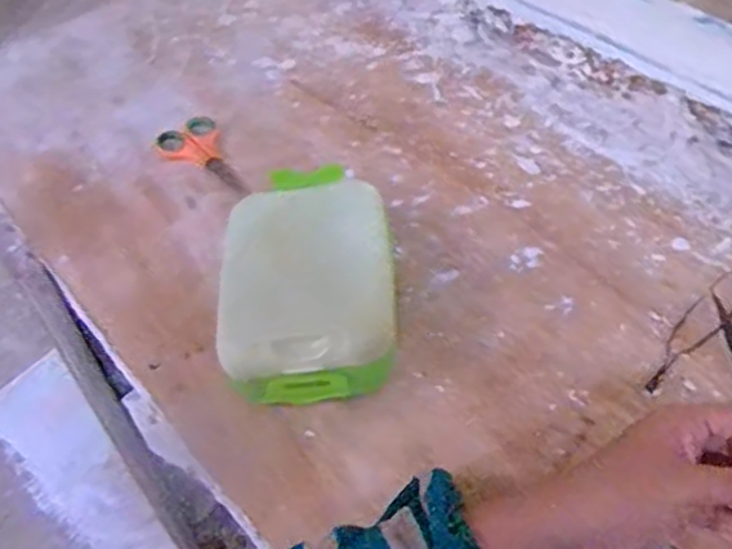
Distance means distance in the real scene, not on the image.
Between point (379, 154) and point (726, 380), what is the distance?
0.34m

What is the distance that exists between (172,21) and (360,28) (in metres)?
0.20

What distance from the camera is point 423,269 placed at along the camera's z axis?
591mm

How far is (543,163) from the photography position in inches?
26.20

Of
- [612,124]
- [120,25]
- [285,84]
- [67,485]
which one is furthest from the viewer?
[67,485]

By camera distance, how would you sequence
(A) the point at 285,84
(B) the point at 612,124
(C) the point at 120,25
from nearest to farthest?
(B) the point at 612,124 < (A) the point at 285,84 < (C) the point at 120,25

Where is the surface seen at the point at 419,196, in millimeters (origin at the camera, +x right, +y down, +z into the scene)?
(44, -64, 647)

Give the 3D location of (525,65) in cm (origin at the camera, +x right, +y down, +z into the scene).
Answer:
(15.5, -20.4, 76.3)

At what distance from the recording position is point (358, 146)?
27.46 inches

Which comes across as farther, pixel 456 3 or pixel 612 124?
pixel 456 3

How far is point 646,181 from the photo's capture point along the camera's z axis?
0.64 m

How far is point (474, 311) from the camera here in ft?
1.85

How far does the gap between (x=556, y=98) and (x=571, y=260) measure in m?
0.21

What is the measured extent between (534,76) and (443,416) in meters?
0.39

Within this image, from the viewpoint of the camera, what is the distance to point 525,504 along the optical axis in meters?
0.41

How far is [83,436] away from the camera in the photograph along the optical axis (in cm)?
149.4

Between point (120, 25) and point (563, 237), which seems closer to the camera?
point (563, 237)

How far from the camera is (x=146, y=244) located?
0.63 metres

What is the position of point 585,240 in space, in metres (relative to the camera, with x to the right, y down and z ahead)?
(0.169, -0.026, 0.602)

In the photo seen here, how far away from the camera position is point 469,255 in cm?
59.9

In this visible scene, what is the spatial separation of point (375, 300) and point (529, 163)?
0.798 ft

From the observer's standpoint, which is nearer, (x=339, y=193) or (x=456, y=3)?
(x=339, y=193)

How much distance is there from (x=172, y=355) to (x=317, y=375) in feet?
0.44
